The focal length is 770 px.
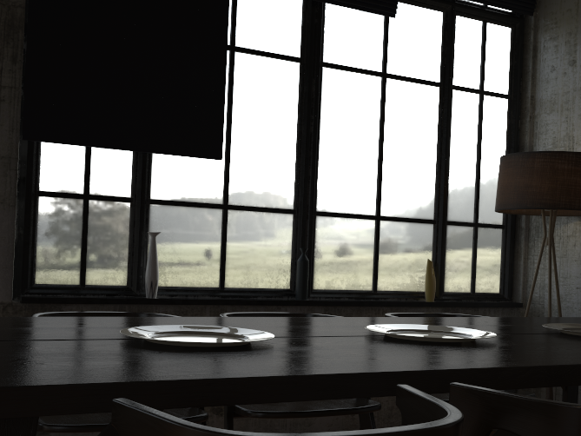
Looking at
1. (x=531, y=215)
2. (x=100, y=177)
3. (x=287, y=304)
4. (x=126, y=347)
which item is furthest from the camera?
(x=531, y=215)

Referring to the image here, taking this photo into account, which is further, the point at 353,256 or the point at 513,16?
the point at 513,16

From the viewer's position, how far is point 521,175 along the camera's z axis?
514 cm

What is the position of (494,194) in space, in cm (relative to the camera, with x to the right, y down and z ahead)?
(161, -18, 608)

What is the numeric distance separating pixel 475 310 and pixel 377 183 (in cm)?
126

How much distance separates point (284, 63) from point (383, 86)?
801 mm

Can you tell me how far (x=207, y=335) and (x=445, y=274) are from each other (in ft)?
11.2

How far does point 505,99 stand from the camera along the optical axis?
20.2 feet

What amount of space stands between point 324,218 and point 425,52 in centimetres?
152

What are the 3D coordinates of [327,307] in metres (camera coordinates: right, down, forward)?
(0.26, 0.61, 5.26)

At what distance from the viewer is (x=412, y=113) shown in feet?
18.8

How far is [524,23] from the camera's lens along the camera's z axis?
20.5 feet

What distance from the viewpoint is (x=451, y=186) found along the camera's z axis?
588 cm

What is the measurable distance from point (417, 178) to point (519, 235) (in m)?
1.06

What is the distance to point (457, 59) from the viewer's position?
5.93m

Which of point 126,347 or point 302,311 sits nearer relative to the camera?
point 126,347

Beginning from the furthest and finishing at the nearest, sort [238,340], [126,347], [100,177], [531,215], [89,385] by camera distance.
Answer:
[531,215] → [100,177] → [238,340] → [126,347] → [89,385]

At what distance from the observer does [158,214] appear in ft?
15.9

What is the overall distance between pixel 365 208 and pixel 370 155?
384 mm

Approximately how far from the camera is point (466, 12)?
5.96m

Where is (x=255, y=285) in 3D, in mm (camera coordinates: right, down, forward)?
(-232, 450, 5127)

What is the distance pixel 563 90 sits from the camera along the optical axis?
588cm

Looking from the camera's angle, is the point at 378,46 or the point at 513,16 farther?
the point at 513,16
